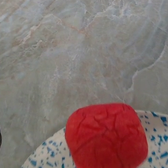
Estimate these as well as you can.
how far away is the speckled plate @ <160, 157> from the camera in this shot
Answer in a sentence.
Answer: It's 15.9 cm away.
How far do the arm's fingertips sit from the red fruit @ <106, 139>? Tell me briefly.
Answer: Approximately 3.5 cm.
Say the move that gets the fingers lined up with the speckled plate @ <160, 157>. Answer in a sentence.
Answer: Jog 6.2 cm right and 7.0 cm down.
